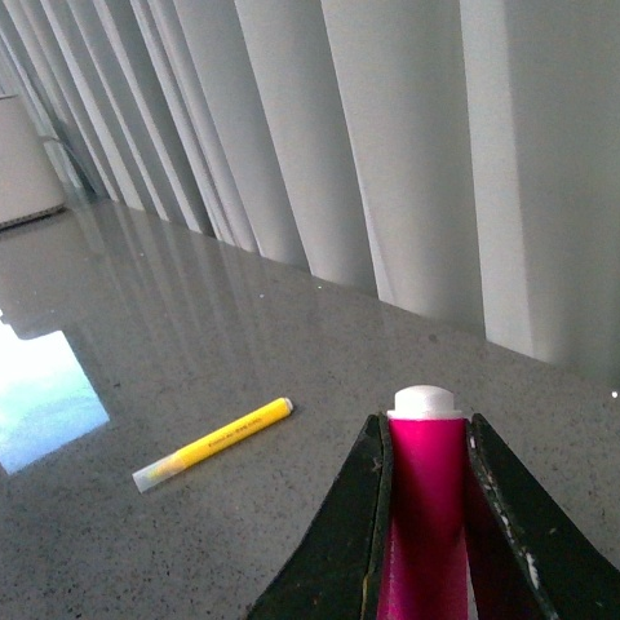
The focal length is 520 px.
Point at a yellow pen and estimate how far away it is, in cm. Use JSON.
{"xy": [185, 457], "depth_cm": 41.0}
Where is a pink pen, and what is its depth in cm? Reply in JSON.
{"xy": [424, 574], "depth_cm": 9.0}
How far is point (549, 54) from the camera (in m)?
0.33
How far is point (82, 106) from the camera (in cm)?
117.3
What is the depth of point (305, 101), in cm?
53.3
